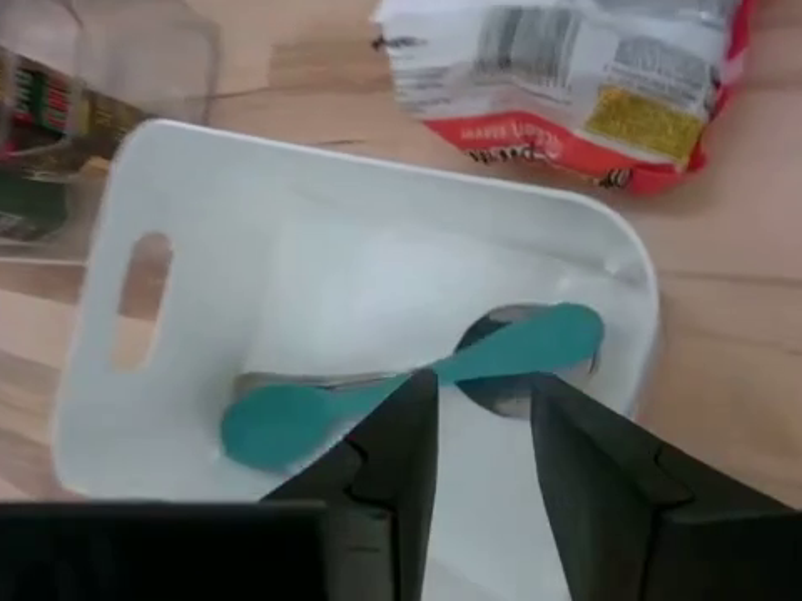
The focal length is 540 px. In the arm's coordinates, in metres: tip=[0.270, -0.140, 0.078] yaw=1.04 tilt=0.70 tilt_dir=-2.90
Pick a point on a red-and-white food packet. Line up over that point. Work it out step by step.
Red-and-white food packet: pixel (572, 75)
Going straight down, the gripper lands at: (601, 385)
Gap right in the image ~ 0.006 m (measured parallel to the ground, though from here the point appears left of the landing spot)
Gap up in the image ~ 0.088 m
Image right, in the arm's axes = (cos(yaw), sin(yaw)) = (cos(1.04), sin(1.04)) = (0.506, 0.862)
Image up, in the arm's axes = (-sin(yaw), cos(yaw)) = (-0.862, 0.506)
Move = gap right * image right + gap up * image up = 0.006 * (0.506, 0.862) + 0.088 * (-0.862, 0.506) = (-0.073, 0.050) m
Goal = tip + move = (0.270, -0.140) + (-0.073, 0.050) = (0.197, -0.090) m
Distance to move = sqrt((-0.073)**2 + 0.050**2) = 0.088 m
Already lined up (within 0.02 m)? 0.088 >= 0.02, so no
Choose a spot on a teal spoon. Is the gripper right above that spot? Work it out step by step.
Teal spoon: pixel (510, 349)
Going straight down, the gripper lands at: (601, 385)
Gap right in the image ~ -0.022 m
Gap up in the image ~ 0.012 m
Image right, in the arm's axes = (cos(yaw), sin(yaw)) = (cos(1.04), sin(1.04)) = (0.506, 0.862)
Image up, in the arm's axes = (-sin(yaw), cos(yaw)) = (-0.862, 0.506)
Move = gap right * image right + gap up * image up = -0.022 * (0.506, 0.862) + 0.012 * (-0.862, 0.506) = (-0.021, -0.013) m
Goal = tip + move = (0.270, -0.140) + (-0.021, -0.013) = (0.249, -0.153) m
Distance to move = sqrt((-0.021)**2 + (-0.013)**2) = 0.025 m
Lined up (within 0.02 m)? 0.025 >= 0.02, so no
